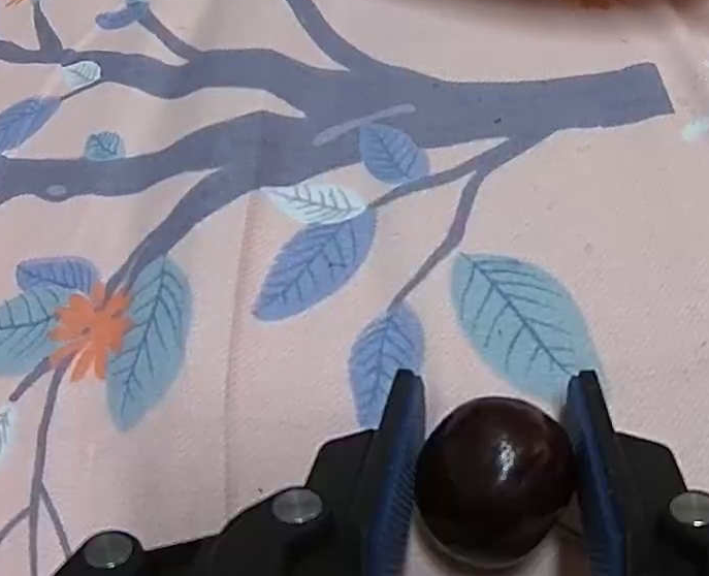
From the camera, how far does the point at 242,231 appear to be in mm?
162

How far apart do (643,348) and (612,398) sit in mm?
14

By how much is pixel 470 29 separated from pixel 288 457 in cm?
14.6

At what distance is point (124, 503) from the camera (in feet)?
0.422

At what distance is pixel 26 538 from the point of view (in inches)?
4.99

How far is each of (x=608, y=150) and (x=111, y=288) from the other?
0.138 meters

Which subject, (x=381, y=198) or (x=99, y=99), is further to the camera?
(x=99, y=99)

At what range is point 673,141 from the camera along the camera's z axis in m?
0.157

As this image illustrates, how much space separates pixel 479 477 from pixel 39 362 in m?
0.116

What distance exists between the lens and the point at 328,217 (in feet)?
0.526

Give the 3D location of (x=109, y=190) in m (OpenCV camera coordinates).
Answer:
(-0.075, -0.027, 0.181)

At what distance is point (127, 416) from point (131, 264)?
0.140 feet

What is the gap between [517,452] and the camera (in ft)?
0.330

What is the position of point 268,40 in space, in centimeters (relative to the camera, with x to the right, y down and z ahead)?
(-3.2, -8.3, 20.6)

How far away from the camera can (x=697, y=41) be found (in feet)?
0.580

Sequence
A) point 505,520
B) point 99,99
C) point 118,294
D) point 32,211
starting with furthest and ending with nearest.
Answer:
point 99,99
point 32,211
point 118,294
point 505,520

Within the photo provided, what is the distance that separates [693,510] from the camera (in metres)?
0.071

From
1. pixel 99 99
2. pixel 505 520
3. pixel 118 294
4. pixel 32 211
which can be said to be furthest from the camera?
pixel 99 99

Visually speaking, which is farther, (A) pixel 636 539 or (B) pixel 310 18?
(B) pixel 310 18

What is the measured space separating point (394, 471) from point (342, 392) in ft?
0.127

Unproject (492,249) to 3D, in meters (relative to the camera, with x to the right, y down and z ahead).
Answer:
(0.033, -0.009, 0.148)

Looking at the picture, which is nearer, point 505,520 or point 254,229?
point 505,520

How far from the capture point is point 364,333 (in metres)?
0.141
